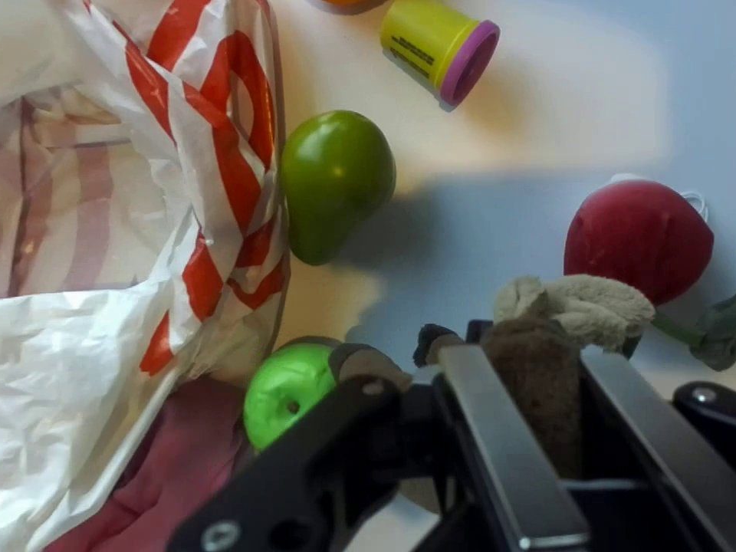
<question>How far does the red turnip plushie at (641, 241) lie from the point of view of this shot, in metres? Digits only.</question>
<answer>0.279</answer>
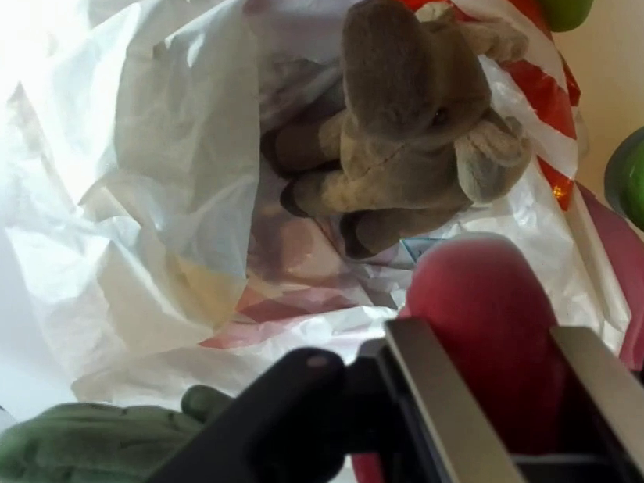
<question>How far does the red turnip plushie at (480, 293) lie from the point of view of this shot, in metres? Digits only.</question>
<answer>0.131</answer>
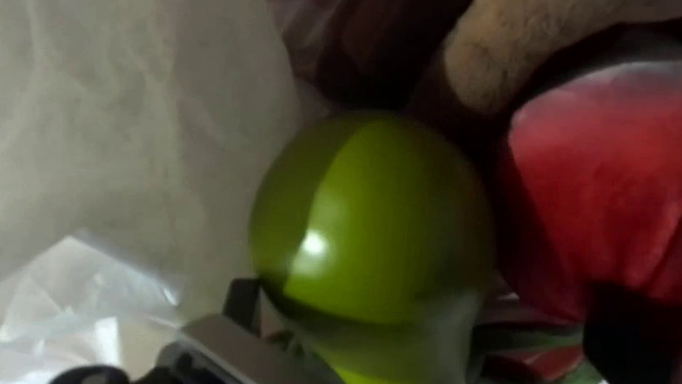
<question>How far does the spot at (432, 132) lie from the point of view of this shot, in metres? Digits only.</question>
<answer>0.146</answer>
